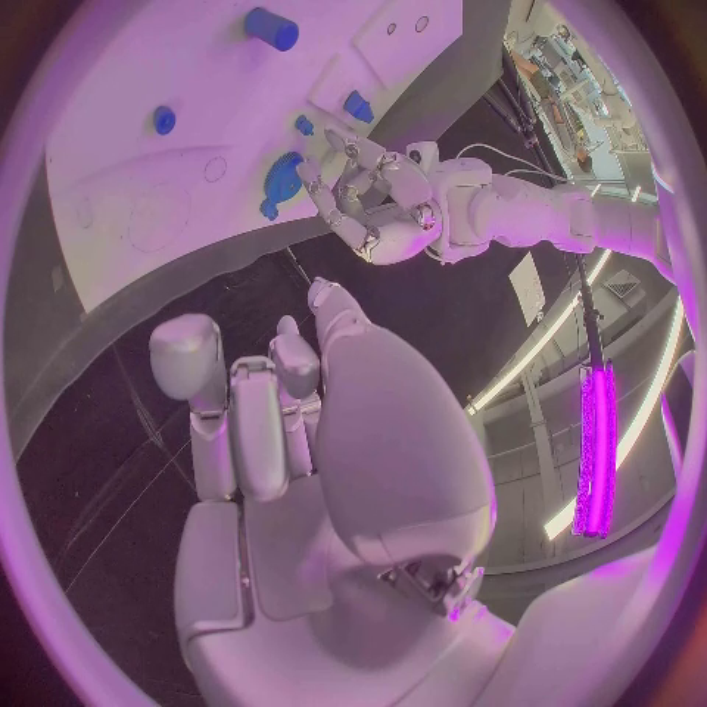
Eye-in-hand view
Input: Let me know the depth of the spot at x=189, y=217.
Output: Estimated at 0.147 metres.
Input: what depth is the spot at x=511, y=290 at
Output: Somewhere near 0.879 metres.
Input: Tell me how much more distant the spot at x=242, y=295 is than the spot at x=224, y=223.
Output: I'd say 0.557 metres.
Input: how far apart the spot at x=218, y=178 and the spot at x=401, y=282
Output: Looks like 0.945 metres.
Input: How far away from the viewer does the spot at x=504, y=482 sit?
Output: It's about 2.186 metres away.
